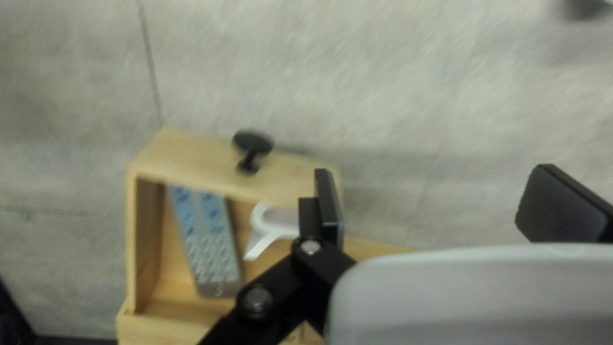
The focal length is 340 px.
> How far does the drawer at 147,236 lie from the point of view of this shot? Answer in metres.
Approx. 0.297 meters.
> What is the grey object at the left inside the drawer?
It looks like one or two remote controls with rows of buttons.
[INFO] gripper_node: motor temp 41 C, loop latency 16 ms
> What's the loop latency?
16 ms
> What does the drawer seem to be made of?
It seems to be made of light-coloured wood.
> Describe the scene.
A gripper with black fingers is above an open wooden drawer with a dark knob on its front. Inside the drawer are a grey item with rows of buttons, which looks like one or two remotes, and a white object with a curved end. The surface behind is grey and looks like concrete, and the picture is a bit blurry.
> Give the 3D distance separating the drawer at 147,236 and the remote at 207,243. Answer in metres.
Approx. 0.053 meters.
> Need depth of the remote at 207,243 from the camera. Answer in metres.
Approx. 0.324 meters.
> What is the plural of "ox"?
Oxen
